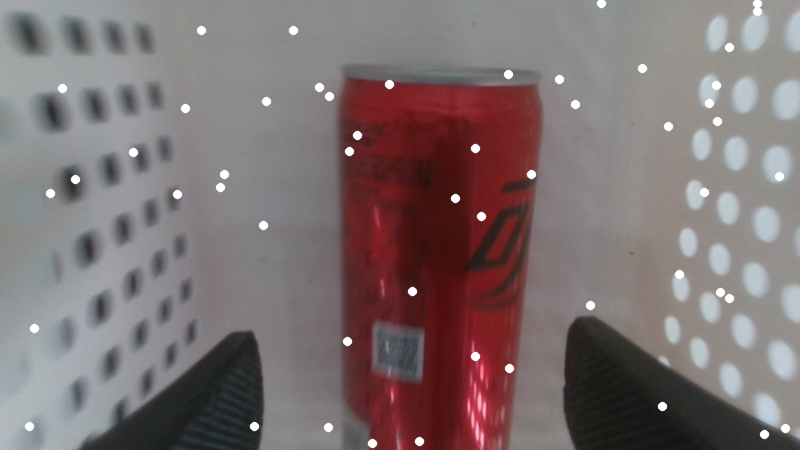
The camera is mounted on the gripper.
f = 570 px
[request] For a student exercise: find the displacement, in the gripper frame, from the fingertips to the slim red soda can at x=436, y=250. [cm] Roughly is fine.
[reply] Right by 1 cm, up by 1 cm and forward by 4 cm
